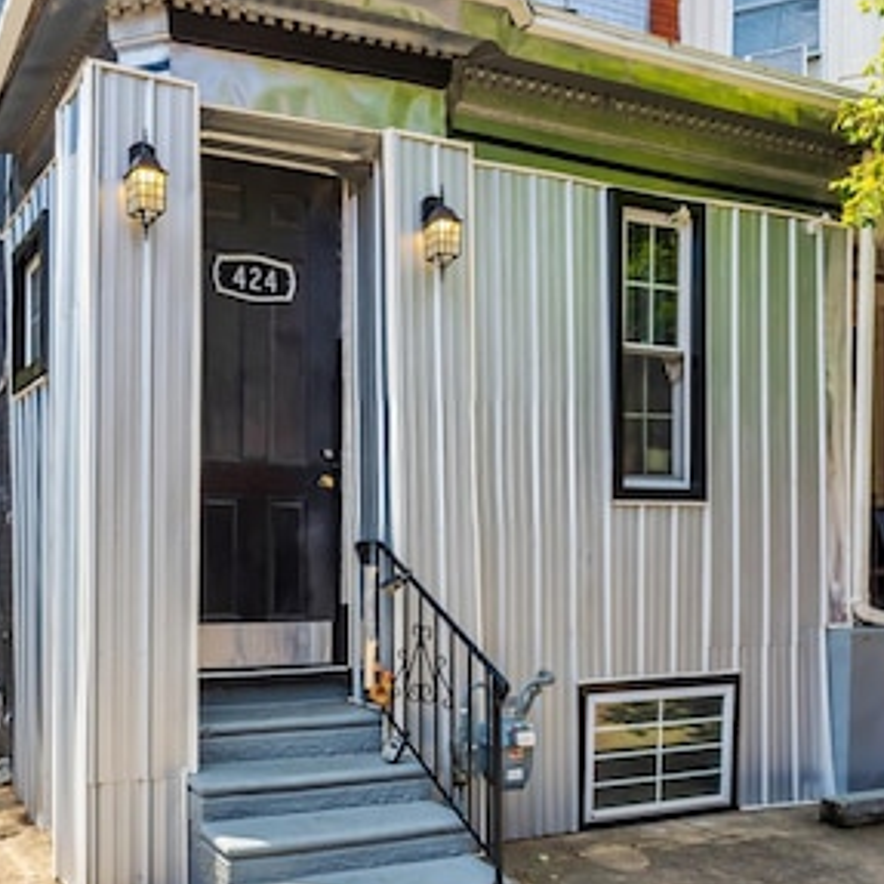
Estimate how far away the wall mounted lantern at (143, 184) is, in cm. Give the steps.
Opposite edges: (146, 140), (141, 228)
Actual size ≈ 38.7 cm
Size in the image = √((146 - 141)² + (228 - 140)²) = 88 px
Focal length ≈ 1120 px
Distance from the camera = focal length · actual size / size in the image = 1120 · 38.7 / 88 = 492.5 cm
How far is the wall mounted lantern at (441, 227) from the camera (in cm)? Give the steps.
Opposite edges: (436, 194), (447, 268)
Actual size ≈ 38.3 cm
Size in the image = √((447 - 436)² + (268 - 194)²) = 75 px
Distance from the camera = focal length · actual size / size in the image = 1120 · 38.3 / 75 = 571.9 cm
